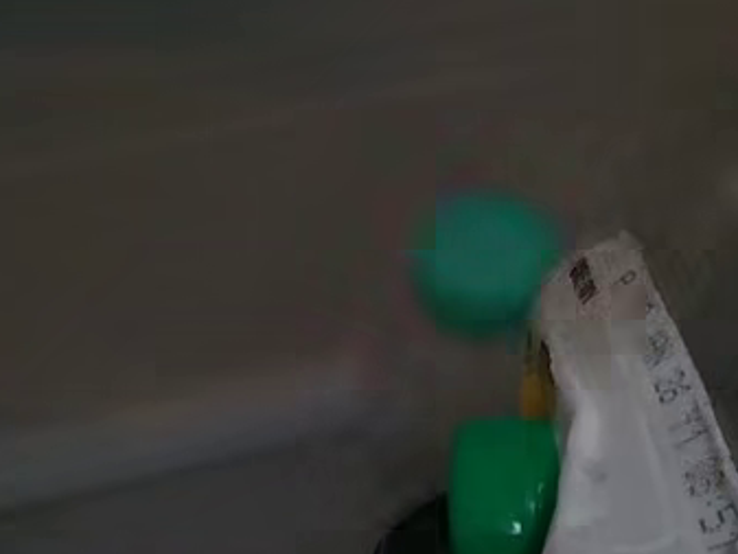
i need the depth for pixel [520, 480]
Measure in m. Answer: Its depth is about 0.084 metres.
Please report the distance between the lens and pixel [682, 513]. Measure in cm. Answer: Close to 7.0 centimetres.
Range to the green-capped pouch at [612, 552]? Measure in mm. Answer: I'd say 69 millimetres.
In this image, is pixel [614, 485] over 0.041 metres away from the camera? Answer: Yes.
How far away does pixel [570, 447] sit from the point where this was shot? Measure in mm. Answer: That's 79 millimetres.
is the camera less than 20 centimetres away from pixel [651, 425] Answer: Yes.
